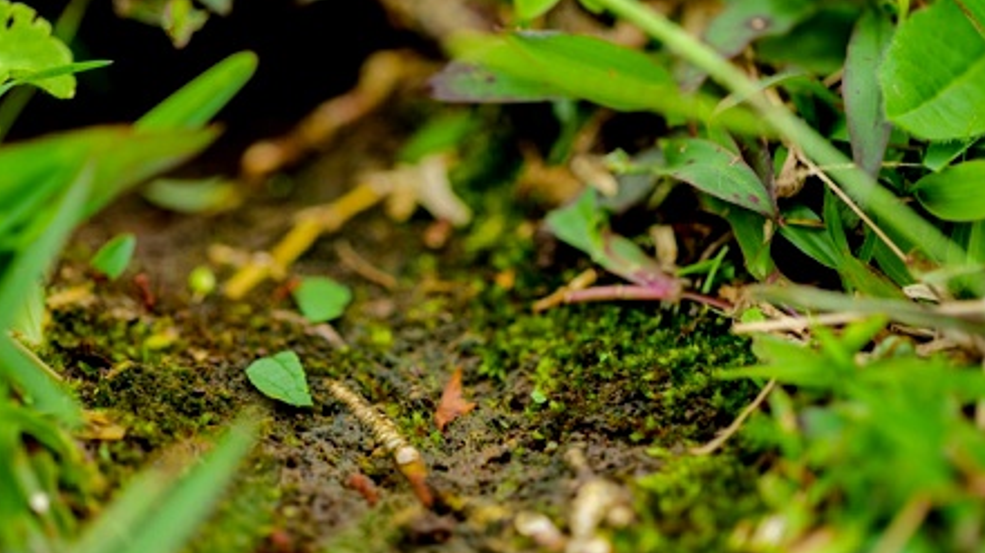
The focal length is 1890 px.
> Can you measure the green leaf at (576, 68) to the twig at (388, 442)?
0.06 m.
